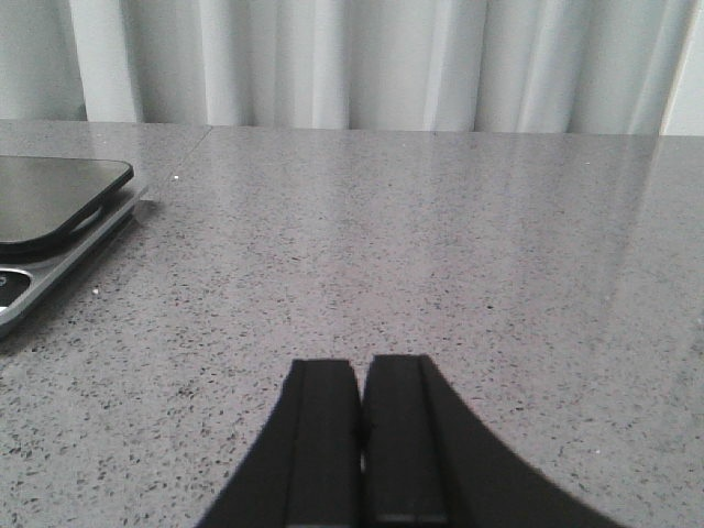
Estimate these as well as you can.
> How far does the surface at (322, 421) lie from the point of view of this shot? Tell me briefly.
That's 86 millimeters.
> Tell me the distance between the camera and the surface at (109, 385). Tell me briefly.
I'd estimate 241 millimeters.
> Tell me the distance from the viewpoint to the surface at (517, 44). Tell me briefly.
667 millimeters or so.
> From the camera's viewpoint, is the surface at (122, 72) closer in than the surface at (559, 451)?
No.
> How far off is the surface at (129, 495) from whoever took this picture? Tell me briefly.
About 191 millimeters.
> the depth at the surface at (375, 496)? Tell me briefly.
It's roughly 74 millimeters from the lens.
> Straight-line distance, the surface at (322, 421) to the surface at (129, 495)? Tell me briefly.
Somewhere around 140 millimeters.
